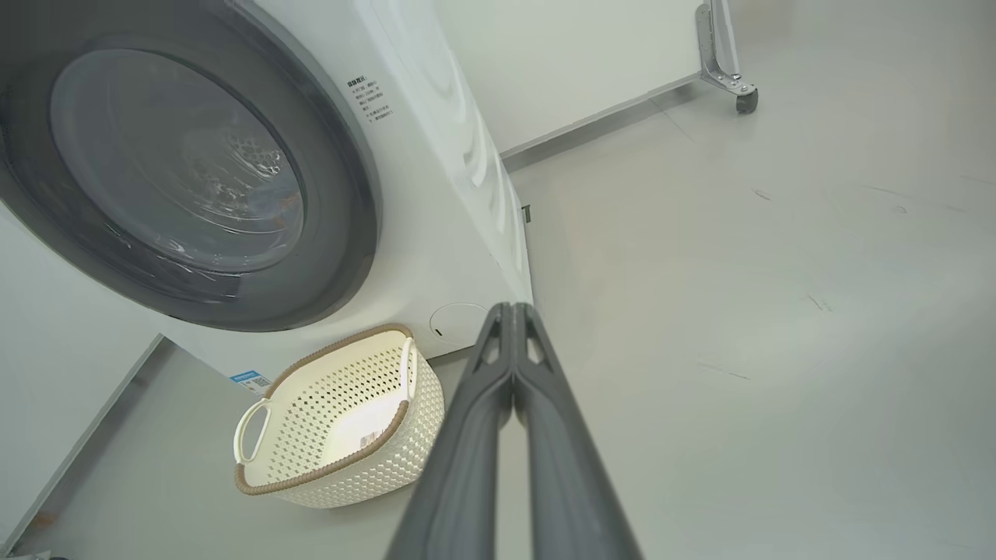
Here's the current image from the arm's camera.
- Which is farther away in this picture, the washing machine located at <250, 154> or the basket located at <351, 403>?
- The farther one is the basket.
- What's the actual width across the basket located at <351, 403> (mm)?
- That'd be about 318 mm.
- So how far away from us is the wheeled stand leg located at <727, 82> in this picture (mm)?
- Around 947 mm.
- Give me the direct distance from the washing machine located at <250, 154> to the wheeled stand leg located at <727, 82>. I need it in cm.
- Straight line: 109.0 cm.
